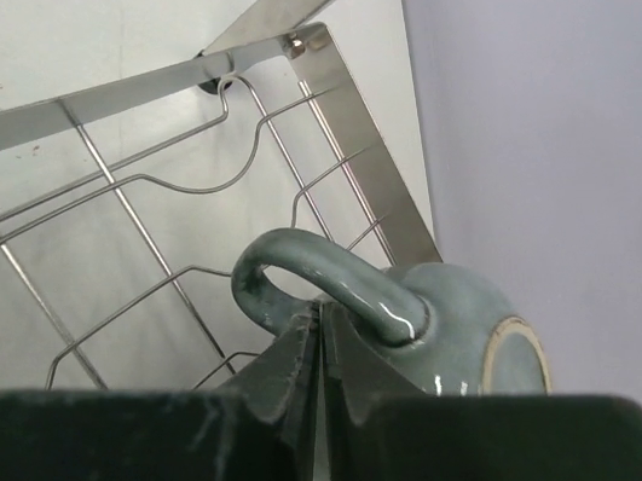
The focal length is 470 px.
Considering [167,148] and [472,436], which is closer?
[472,436]

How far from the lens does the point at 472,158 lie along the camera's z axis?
0.409 meters

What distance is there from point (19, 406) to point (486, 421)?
3.3 centimetres

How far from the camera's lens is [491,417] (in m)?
0.033

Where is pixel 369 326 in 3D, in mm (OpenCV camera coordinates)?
(14, 25, 135)

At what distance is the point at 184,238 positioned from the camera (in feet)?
0.761

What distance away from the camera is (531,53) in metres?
0.379

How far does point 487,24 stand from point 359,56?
0.126 meters

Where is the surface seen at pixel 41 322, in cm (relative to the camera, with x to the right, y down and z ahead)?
(-10.9, 3.2, 18.2)

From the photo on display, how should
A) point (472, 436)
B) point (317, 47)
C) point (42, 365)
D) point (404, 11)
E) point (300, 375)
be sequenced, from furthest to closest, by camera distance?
point (404, 11), point (317, 47), point (42, 365), point (300, 375), point (472, 436)

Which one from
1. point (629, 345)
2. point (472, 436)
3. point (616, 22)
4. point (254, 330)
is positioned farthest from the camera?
point (616, 22)

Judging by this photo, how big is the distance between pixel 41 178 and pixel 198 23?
131mm

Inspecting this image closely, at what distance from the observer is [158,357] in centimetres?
21.0

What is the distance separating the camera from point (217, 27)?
27.9cm

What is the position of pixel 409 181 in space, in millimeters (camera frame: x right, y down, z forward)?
(71, -47, 381)

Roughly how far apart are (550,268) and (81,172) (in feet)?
1.037

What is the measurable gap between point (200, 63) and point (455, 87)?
11.97 inches

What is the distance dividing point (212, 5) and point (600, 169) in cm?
28.2

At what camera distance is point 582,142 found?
0.343m

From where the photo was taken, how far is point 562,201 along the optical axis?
349mm

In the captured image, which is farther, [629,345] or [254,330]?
[629,345]

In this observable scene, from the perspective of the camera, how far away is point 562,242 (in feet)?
1.135
